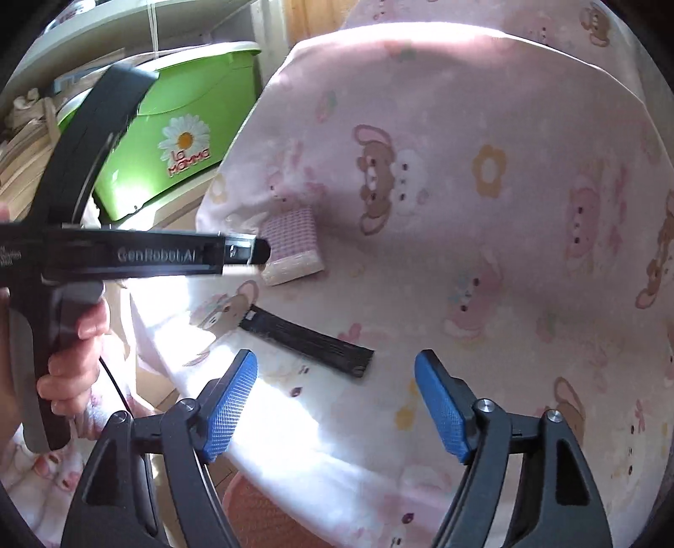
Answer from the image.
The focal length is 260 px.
**Q: distance between point (123,235) and the green bin at (181,139)? Tell me briefly.**
Close to 0.460 meters.

**Give me the difference in range between the green bin at (181,139) and the black strip at (308,337), the first being farther. Tell me briefly.**
I'd say 0.206 meters.

**If I'm looking through this camera, how far away is point (167,303)? Tell me briefly.**
Around 0.215 meters.

**In three-dimensional space, how far apart are the black strip at (308,337) and point (429,167)? Tell me briefly.**
~0.149 meters

**Between point (335,250) and point (429,167), which is nearer the lens? Tell me briefly.**
Closer: point (429,167)

